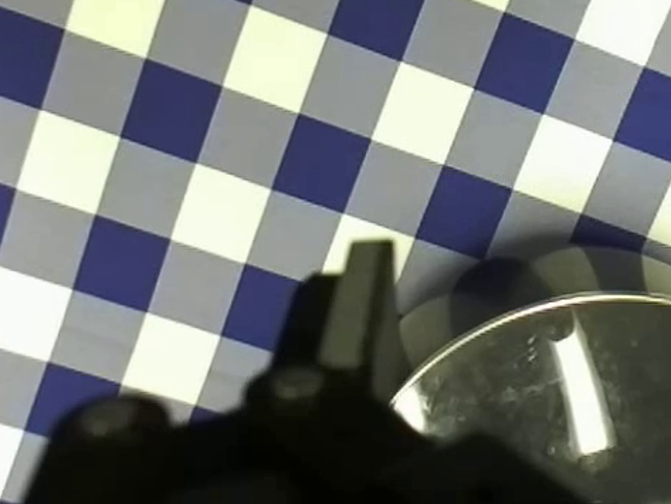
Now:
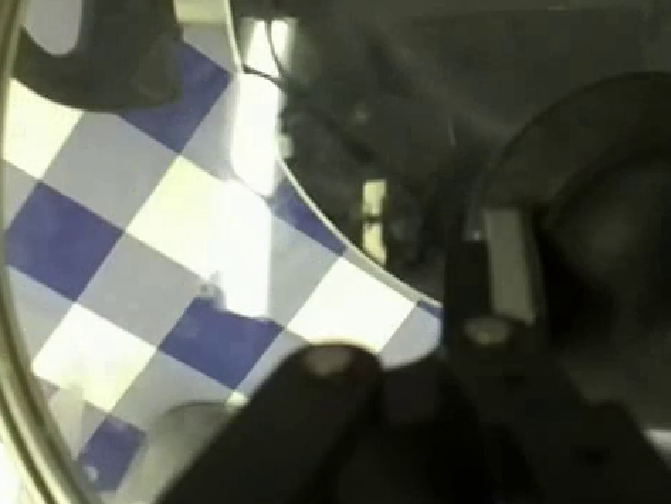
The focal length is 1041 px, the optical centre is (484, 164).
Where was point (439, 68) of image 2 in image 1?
out of view
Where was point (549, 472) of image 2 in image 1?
on the gripper
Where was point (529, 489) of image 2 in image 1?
on the gripper
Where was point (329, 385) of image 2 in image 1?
on the gripper
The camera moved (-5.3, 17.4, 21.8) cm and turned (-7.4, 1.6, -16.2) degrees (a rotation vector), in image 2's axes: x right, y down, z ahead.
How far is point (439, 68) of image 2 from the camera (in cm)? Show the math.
Same point in image 1: out of view, so can't triangulate
Depth by eye ≈ 21.0 cm
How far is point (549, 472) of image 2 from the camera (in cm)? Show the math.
Same point in image 1: it moves with the camera, so can't triangulate
Depth by eye ≈ 9.5 cm
